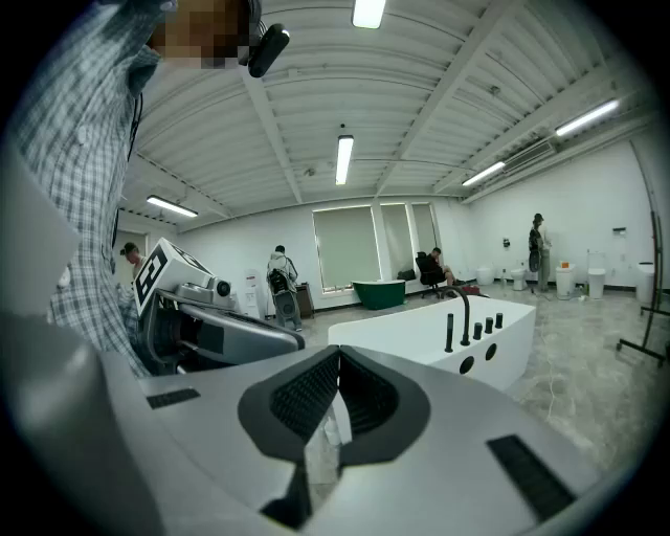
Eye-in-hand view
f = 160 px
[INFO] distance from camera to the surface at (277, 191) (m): 3.2
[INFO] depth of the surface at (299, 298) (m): 3.4
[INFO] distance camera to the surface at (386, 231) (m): 4.1
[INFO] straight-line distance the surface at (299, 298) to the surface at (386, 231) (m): 2.8
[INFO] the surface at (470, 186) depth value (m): 3.6
